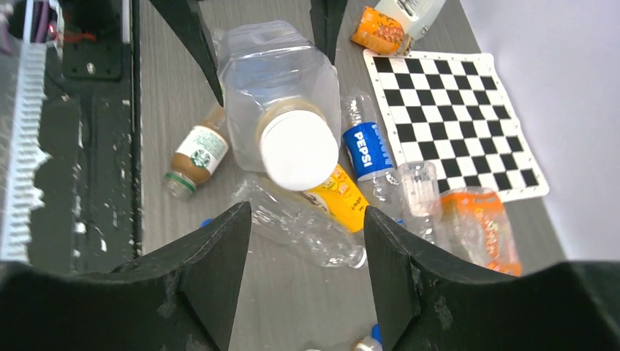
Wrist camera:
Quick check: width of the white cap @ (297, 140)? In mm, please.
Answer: 39
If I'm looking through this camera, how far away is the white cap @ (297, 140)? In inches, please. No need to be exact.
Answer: 6
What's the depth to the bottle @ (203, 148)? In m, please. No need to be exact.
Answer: 0.40
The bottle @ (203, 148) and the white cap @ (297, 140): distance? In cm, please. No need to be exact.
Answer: 27
